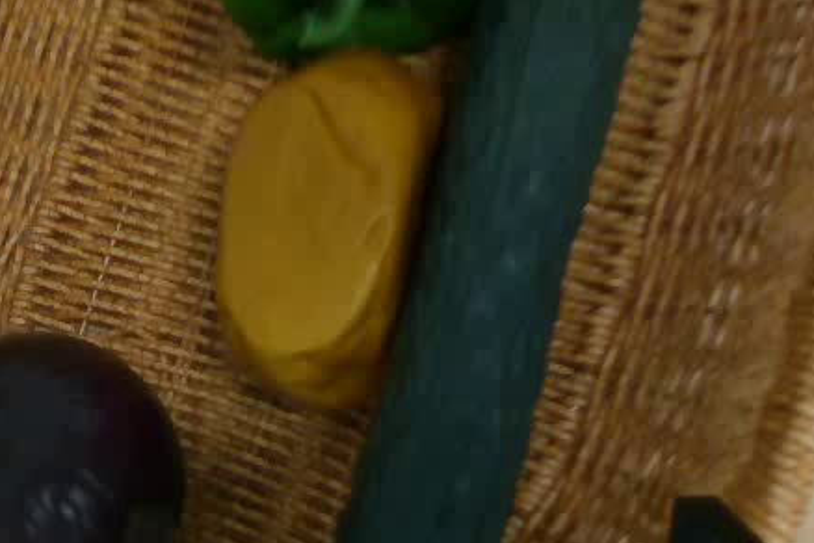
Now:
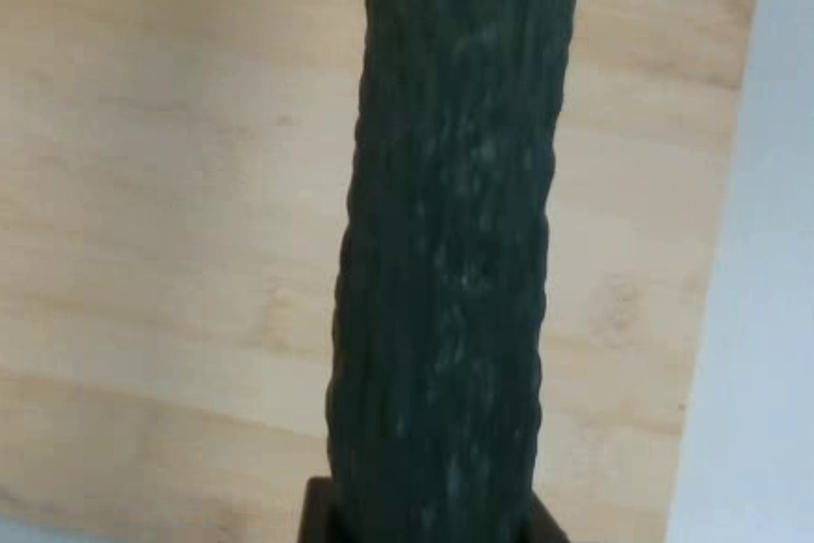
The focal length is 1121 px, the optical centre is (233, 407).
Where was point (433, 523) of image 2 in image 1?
moved
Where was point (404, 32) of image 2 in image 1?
moved
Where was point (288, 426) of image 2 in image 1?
out of view
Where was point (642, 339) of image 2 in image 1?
out of view
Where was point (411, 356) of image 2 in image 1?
moved
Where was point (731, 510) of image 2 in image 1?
out of view
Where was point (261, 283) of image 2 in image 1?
out of view
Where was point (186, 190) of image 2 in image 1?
out of view
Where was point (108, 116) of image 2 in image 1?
out of view
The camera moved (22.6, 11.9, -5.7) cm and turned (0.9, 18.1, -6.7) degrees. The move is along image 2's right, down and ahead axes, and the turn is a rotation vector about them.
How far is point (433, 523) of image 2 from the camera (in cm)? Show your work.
In image 1: it moved, so can't triangulate
Depth: about 15.8 cm
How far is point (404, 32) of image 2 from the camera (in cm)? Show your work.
In image 1: it moved, so can't triangulate
Depth: about 15.2 cm
